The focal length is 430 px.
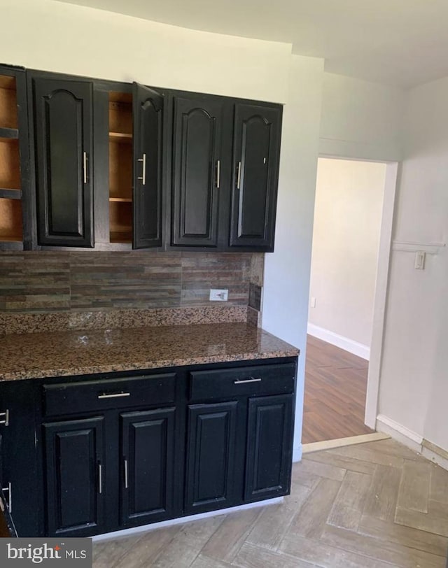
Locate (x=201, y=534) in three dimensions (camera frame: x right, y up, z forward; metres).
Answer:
(-0.11, -1.28, 2.19)

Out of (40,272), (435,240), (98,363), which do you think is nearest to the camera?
(98,363)

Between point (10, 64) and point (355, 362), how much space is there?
14.7 ft

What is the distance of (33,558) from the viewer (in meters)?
1.16

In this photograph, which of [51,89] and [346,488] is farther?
[346,488]

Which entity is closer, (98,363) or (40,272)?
(98,363)

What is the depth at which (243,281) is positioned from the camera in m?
2.78

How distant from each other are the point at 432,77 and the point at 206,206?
1794 millimetres

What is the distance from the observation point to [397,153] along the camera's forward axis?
3.12 m

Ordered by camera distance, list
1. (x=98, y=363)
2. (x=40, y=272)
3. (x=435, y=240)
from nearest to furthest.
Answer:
(x=98, y=363), (x=40, y=272), (x=435, y=240)

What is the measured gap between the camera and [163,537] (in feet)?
7.05

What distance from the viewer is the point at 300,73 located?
2521mm

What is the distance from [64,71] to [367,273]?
4.14 meters

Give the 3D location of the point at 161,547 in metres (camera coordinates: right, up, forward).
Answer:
(-0.30, -1.28, 2.09)

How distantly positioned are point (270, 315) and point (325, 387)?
192 cm

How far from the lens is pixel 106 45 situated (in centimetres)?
205

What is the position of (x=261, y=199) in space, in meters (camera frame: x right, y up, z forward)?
(0.21, 0.47, 2.40)

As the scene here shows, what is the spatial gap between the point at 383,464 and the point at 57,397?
221 cm

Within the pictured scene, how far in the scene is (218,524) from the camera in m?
2.27

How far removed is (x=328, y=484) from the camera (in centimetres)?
266

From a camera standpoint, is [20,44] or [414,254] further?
[414,254]

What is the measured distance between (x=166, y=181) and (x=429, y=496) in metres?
2.40

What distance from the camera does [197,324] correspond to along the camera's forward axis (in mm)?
2678
